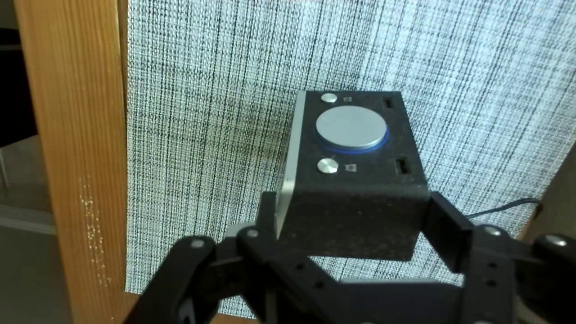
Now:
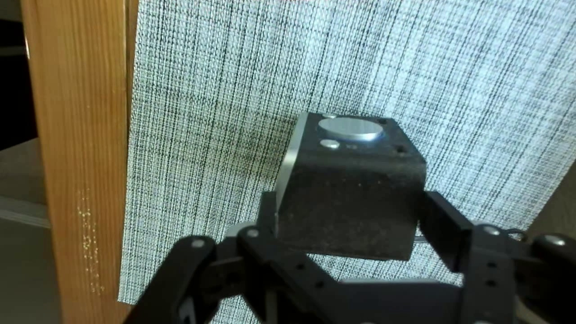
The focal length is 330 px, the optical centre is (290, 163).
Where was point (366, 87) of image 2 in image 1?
[367, 49]
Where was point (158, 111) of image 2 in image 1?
[155, 89]
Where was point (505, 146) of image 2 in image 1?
[516, 102]
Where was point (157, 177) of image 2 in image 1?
[157, 158]
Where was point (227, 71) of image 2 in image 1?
[222, 42]
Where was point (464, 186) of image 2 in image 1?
[475, 148]
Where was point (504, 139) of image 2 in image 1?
[515, 95]
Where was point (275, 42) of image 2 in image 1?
[270, 7]
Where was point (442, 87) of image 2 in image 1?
[446, 43]
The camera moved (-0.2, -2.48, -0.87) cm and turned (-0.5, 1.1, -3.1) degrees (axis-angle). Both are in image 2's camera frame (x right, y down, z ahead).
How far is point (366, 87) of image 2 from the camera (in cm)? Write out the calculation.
Same point in image 1: (367, 49)
Lens distortion: small
Corrected for the turn = (367, 49) rotated by (0.5, -1.1, 3.1) degrees = (367, 50)
Parallax in y = 50 - 87 = -37 px
Pixels from centre = 50 - 163 = -113 px
Depth = (focal length × move down - pixels from centre × move ahead) / parallax = (330 × (-2.48) - (-113) × (-0.87)) / (-37) = (-818.4 - 98.31) / (-37) = -916.71 / (-37) = 24.8 cm
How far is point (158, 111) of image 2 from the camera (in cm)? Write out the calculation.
Same point in image 1: (155, 89)
Lens distortion: small
Corrected for the turn = (155, 89) rotated by (0.5, -1.1, 3.1) degrees = (152, 78)
Parallax in y = 78 - 111 = -33 px
Pixels from centre = 78 - 163 = -85 px
Depth = (focal length × move down - pixels from centre × move ahead) / parallax = (330 × (-2.48) - (-85) × (-0.87)) / (-33) = (-818.4 - 73.95) / (-33) = -892.35 / (-33) = 27.0 cm
